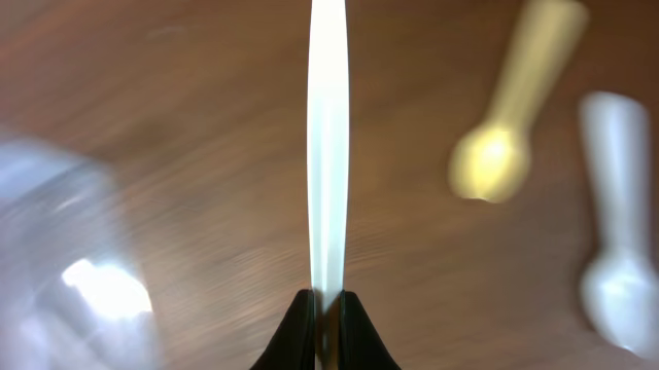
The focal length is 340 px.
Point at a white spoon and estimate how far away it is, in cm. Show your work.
Pixel: (621, 283)
Edges: (619, 96), (619, 346)
Span in pixels = 346 - 96 = 250 px
True span ~ 16.2 cm
Distance = focal length * true span / span in pixels = 340 * 16.2 / 250 = 22.0 cm
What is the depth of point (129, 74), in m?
0.321
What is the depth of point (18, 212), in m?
0.319
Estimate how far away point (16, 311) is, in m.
0.303
